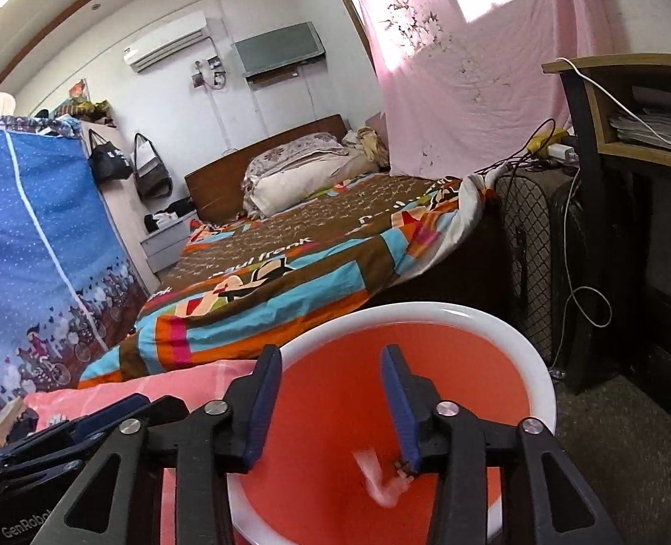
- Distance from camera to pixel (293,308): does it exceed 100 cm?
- no
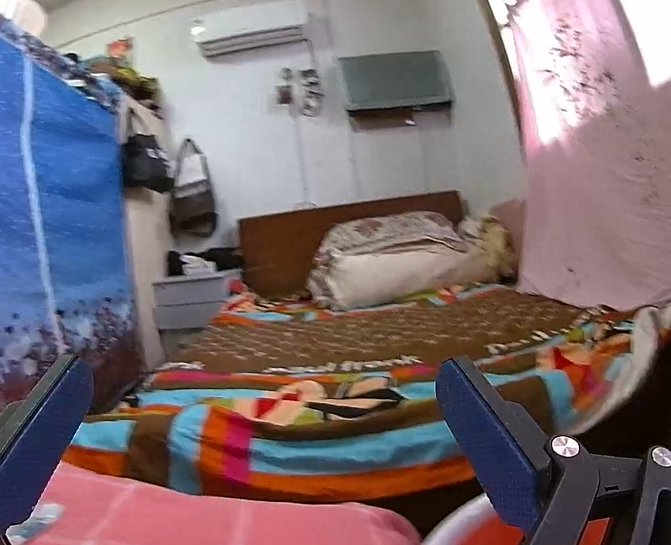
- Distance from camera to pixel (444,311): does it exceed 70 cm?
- yes
